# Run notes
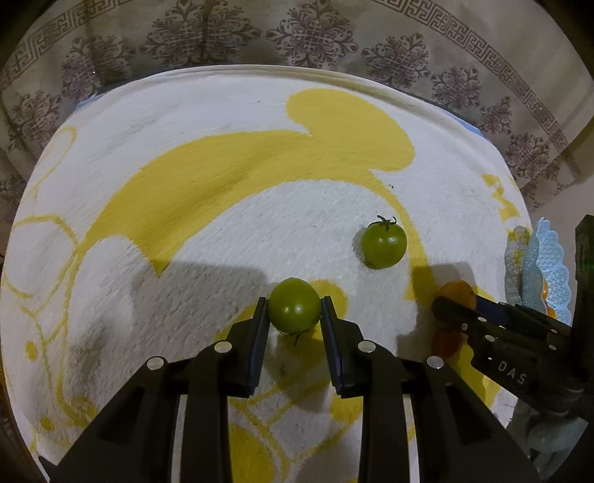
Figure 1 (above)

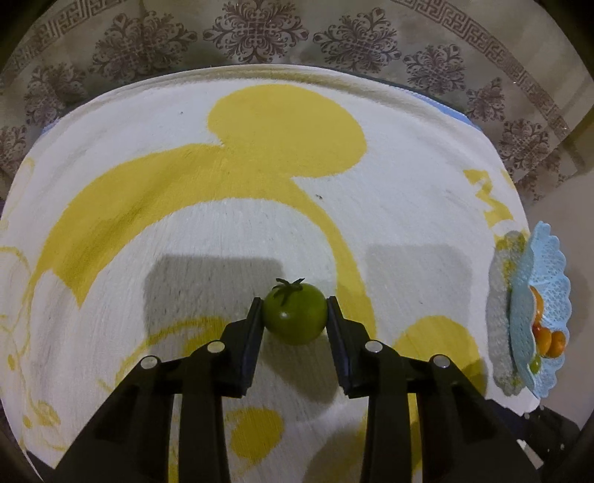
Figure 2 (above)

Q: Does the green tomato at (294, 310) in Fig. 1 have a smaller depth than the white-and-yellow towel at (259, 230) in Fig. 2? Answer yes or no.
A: yes
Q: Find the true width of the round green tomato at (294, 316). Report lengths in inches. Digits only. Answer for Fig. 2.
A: 1.3
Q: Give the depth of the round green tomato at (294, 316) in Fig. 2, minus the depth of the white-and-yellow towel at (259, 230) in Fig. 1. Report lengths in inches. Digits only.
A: -2.3
